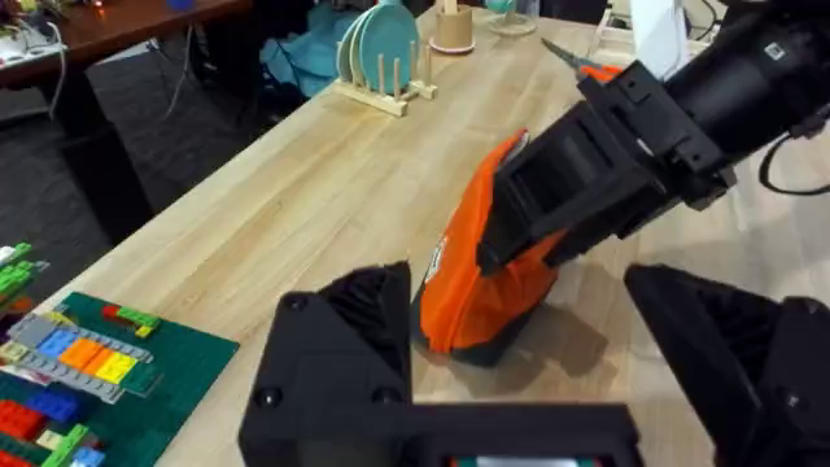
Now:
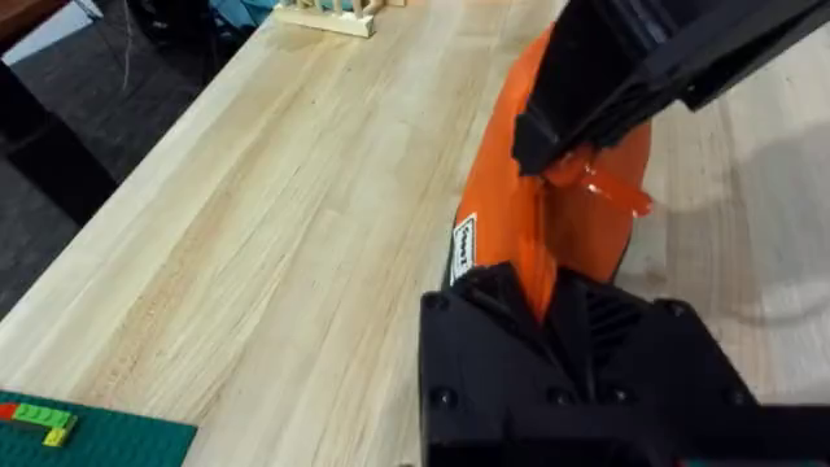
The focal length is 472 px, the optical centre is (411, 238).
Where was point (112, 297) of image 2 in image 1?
[187, 255]
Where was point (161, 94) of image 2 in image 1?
[196, 124]
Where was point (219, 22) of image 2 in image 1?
[266, 76]
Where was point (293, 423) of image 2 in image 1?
hidden
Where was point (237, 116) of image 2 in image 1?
[294, 152]
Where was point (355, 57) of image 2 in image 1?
[388, 128]
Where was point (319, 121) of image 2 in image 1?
[355, 167]
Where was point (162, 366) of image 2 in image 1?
[219, 304]
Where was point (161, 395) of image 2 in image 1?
[217, 321]
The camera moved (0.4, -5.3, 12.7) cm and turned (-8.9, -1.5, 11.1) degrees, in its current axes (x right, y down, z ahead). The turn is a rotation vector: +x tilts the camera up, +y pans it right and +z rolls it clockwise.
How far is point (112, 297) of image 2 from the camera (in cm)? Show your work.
Match in image 1: (187, 255)
Lens distortion: small
Corrected for the turn = (187, 255) rotated by (8.9, 1.5, -11.1) degrees = (202, 223)
Parallax in x = 202 − 112 = 90 px
Pixels from centre = 202 − 411 = -209 px
Depth = (focal length × move right − pixels from centre × move ahead) / parallax = (472 × 0.4 − (-209) × 12.7) / 90 = (188.8 − (-2654.3)) / 90 = 2843.1 / 90 = 31.6 cm
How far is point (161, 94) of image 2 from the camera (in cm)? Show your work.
Match in image 1: (196, 124)
Lens distortion: small
Corrected for the turn = (196, 124) rotated by (8.9, 1.5, -11.1) degrees = (176, 90)
Parallax in x = 176 − 161 = 15 px
Pixels from centre = 176 − 411 = -235 px
Depth = (focal length × move right − pixels from centre × move ahead) / parallax = (472 × 0.4 − (-235) × 12.7) / 15 = (188.8 − (-2984.5)) / 15 = 3173.3 / 15 = 211.6 cm
